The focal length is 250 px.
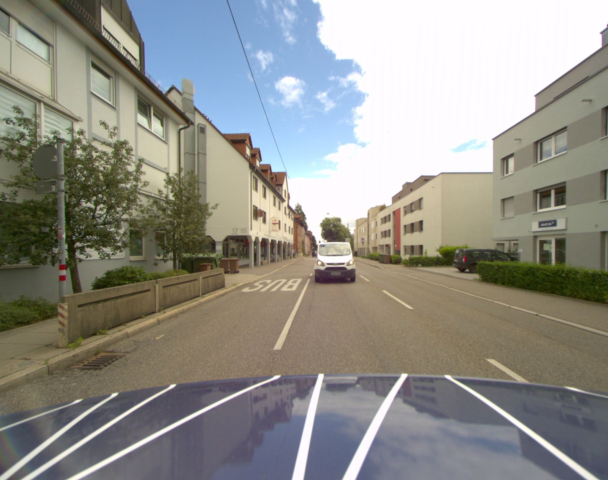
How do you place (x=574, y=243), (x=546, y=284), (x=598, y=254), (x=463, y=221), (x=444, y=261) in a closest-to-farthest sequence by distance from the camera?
(x=546, y=284), (x=598, y=254), (x=574, y=243), (x=444, y=261), (x=463, y=221)

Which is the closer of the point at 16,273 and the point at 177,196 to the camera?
the point at 16,273

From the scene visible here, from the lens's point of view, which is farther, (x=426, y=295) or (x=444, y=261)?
(x=444, y=261)

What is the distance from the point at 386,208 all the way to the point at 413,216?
19.0 m

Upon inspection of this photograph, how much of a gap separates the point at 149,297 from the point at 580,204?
17.6 m

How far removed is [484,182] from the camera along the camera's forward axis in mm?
23949

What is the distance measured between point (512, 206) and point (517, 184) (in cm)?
146

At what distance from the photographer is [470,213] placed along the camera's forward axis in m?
24.0

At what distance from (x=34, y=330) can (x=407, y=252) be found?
3577 cm

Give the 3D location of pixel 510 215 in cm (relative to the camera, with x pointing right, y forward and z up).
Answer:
(1366, 1543, 160)

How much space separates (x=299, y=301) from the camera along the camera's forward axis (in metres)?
8.15

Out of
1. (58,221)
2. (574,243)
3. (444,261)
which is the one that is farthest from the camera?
(444,261)

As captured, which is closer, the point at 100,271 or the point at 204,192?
the point at 100,271

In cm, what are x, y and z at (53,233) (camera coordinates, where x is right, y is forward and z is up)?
(-609, 653, 14)

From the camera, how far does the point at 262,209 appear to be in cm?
2604

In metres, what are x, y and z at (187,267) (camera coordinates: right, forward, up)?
(-6.22, 13.77, -1.53)

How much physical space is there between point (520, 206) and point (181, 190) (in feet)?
62.6

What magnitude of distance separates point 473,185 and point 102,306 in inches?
1154

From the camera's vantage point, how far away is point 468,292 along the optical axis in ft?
30.8

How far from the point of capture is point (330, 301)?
26.0 feet

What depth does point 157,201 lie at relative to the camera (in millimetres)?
12107

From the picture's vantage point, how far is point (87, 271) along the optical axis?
338 inches

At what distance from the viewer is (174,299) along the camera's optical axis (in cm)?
695
